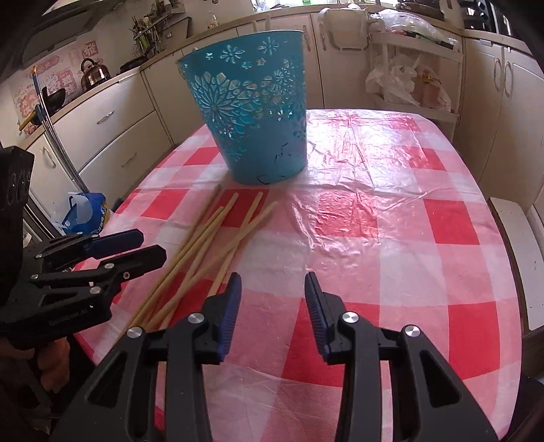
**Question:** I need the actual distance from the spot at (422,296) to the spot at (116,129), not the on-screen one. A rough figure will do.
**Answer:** 1469 mm

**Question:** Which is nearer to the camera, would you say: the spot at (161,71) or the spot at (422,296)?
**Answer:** the spot at (422,296)

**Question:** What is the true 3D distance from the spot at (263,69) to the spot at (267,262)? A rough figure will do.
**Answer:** 158 mm

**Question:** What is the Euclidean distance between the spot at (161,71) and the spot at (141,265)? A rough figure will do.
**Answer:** 1425 mm

